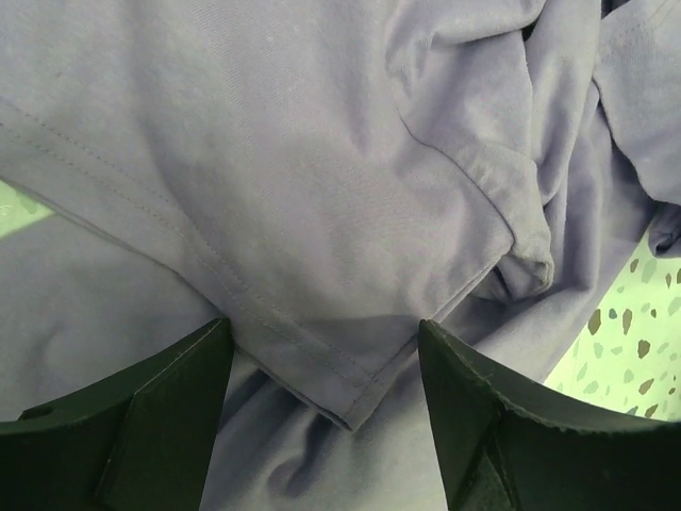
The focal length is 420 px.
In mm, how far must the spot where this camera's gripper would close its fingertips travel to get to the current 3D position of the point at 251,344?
28

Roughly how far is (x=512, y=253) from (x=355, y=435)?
0.299 ft

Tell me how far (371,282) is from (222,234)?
56 mm

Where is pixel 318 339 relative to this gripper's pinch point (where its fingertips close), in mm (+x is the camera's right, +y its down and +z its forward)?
(-2, 5, 4)

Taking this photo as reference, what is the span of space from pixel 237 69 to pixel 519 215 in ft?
0.383

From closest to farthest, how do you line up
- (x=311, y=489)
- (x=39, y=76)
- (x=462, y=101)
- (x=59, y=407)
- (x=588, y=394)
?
1. (x=59, y=407)
2. (x=39, y=76)
3. (x=311, y=489)
4. (x=462, y=101)
5. (x=588, y=394)

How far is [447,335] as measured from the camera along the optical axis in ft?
0.404

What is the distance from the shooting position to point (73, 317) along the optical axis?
5.46 inches

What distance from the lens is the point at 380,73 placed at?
0.173m

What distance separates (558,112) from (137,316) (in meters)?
0.187

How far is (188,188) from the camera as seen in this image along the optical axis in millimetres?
146

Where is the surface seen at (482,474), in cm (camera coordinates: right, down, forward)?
(2.7, 4.3, 8.3)

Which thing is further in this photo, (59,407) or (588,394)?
(588,394)

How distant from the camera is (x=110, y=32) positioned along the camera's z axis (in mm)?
128

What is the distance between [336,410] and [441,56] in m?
0.152

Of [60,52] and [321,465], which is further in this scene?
[321,465]

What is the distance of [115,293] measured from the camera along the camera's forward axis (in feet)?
0.469

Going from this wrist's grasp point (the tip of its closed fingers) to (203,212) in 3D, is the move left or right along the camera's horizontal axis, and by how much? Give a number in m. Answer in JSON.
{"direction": "left", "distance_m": 0.043}

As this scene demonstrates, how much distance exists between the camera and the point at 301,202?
0.151 m

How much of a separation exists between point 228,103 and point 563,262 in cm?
15.1

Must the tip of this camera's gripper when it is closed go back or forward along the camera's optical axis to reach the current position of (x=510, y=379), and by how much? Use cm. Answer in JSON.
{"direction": "back", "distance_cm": 5.8}

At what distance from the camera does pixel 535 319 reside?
0.163 meters

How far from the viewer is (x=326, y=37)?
0.523 feet

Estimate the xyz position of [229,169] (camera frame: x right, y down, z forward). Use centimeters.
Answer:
(-4.1, -3.1, 14.5)

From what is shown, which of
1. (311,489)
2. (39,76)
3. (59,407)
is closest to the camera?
(59,407)

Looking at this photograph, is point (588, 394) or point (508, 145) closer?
point (508, 145)

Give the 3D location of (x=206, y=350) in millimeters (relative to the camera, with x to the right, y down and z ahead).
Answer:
(-40, 26, 119)
